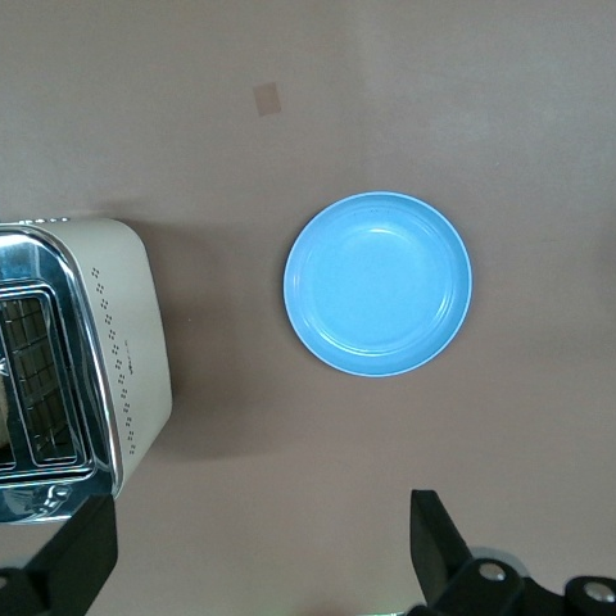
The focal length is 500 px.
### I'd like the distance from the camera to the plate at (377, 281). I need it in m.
0.541 m

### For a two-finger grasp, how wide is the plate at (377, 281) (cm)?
19.9 cm

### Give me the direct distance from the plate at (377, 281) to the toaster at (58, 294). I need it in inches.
12.5 in

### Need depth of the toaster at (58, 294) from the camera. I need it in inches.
14.7 in

